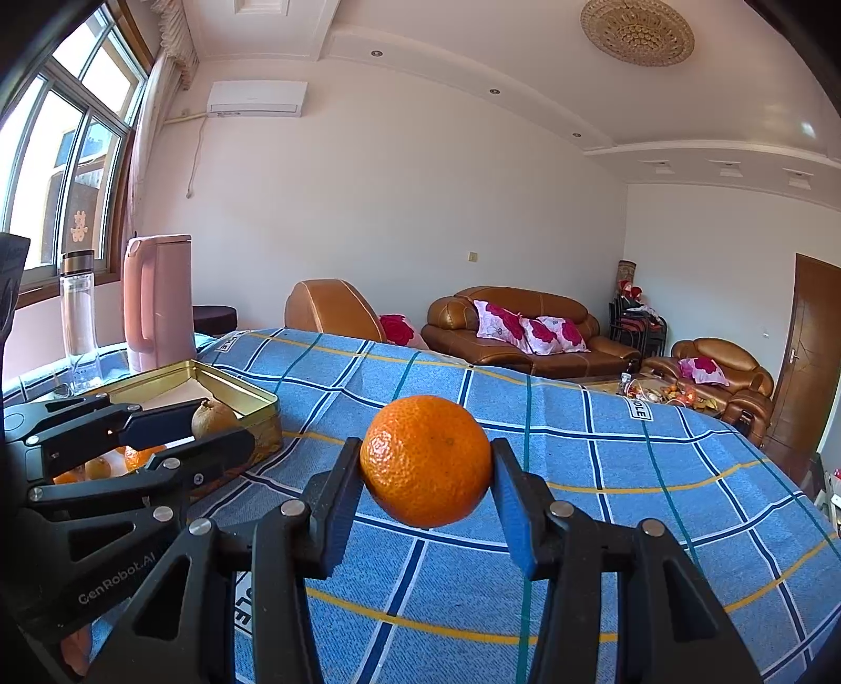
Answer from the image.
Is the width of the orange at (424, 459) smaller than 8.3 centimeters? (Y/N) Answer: Y
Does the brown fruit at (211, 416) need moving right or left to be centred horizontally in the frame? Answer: right
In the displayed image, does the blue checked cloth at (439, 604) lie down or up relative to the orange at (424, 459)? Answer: down
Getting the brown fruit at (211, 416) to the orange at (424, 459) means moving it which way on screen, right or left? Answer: right
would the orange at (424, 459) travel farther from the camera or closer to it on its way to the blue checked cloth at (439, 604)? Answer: farther
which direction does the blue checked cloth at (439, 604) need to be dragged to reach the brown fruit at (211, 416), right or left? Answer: left
